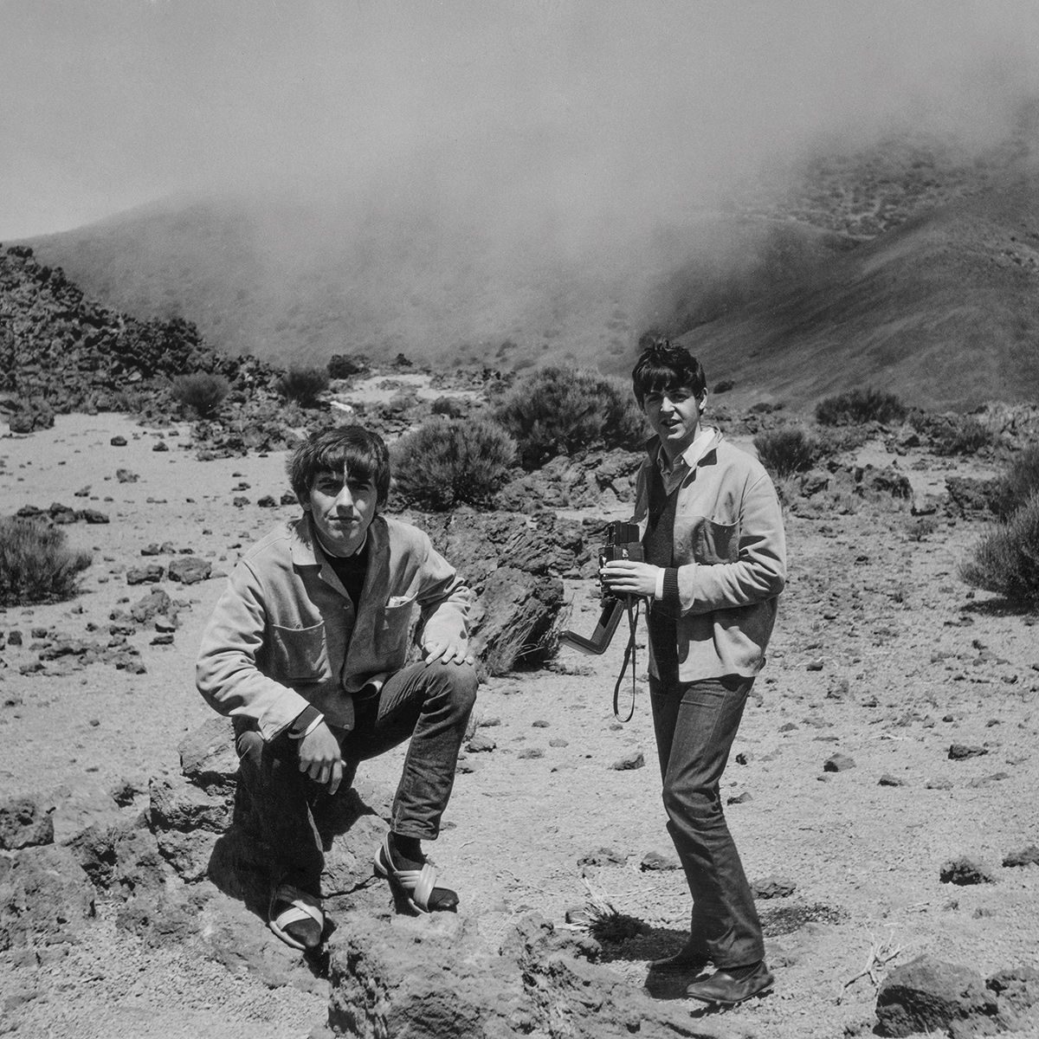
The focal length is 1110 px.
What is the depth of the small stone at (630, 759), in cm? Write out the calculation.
Opposite edges: (611, 769), (644, 757)
Real size ≈ 15.0 cm
Size in the image = √((644 - 611)² + (769 - 757)²) = 35 px
Distance from the camera = focal length · real size / size in the image = 1110 · 15.0 / 35 = 475.7 cm
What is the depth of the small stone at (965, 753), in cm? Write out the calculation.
Opposite edges: (948, 752), (987, 752)
Real size ≈ 15.9 cm
Size in the image = 987 - 948 = 39 px
Distance from the camera = focal length · real size / size in the image = 1110 · 15.9 / 39 = 452.5 cm
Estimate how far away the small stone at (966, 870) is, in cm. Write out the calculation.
Opposite edges: (939, 879), (991, 874)
Real size ≈ 14.5 cm
Size in the image = √((991 - 939)² + (879 - 874)²) = 52 px
Distance from the camera = focal length · real size / size in the image = 1110 · 14.5 / 52 = 309.5 cm
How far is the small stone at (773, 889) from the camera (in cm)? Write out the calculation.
Opposite edges: (751, 890), (796, 885)
Real size ≈ 12.9 cm
Size in the image = √((796 - 751)² + (890 - 885)²) = 45 px
Distance from the camera = focal length · real size / size in the image = 1110 · 12.9 / 45 = 318.2 cm
